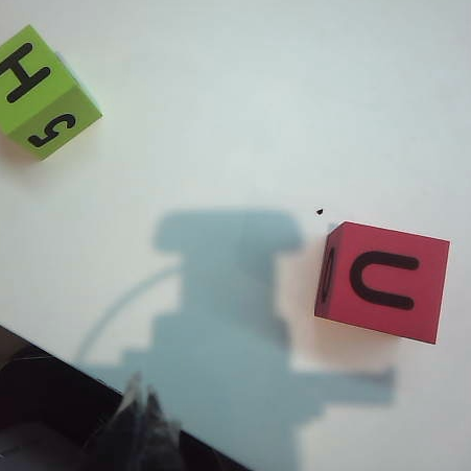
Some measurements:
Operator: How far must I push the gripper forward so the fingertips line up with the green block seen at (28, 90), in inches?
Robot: About 8.3 inches.
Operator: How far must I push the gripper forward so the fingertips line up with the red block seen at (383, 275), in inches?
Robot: About 4.9 inches.
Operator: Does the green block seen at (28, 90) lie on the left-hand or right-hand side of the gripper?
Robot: Left, that's it.
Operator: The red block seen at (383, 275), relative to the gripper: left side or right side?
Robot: From what I can see, right.
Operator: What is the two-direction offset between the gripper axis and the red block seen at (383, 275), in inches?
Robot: It's 4.1 inches right and 2.5 inches down.
